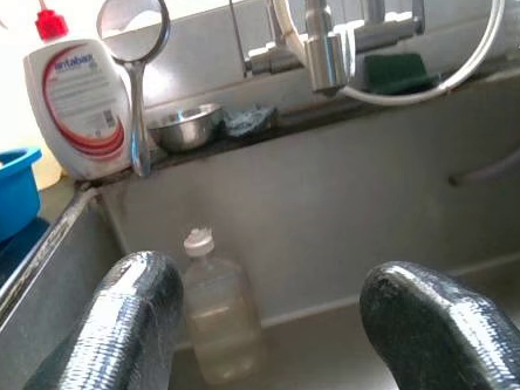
The longest measurement of the utensil located at (184, 130) is around 8 cm.
The bottle located at (223, 321) appears at a camera distance of 50 cm.
